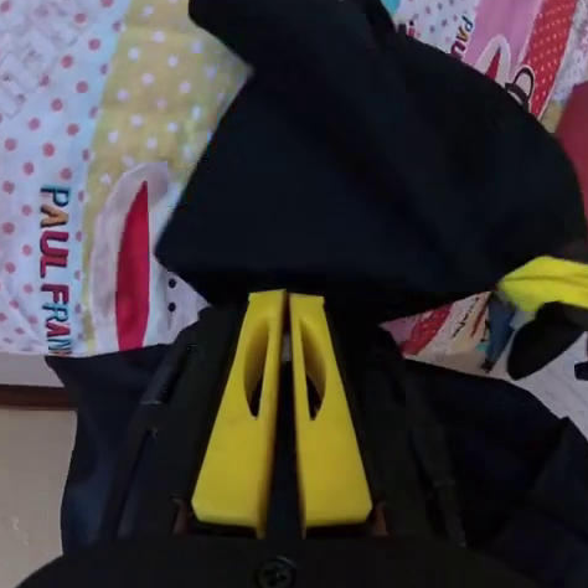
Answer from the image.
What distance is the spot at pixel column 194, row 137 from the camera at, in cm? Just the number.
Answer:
22.5
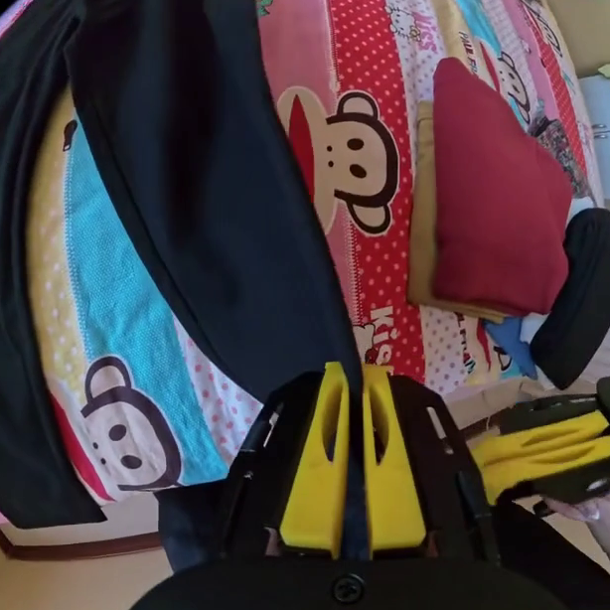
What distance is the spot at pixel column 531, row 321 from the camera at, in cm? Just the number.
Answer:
36.5
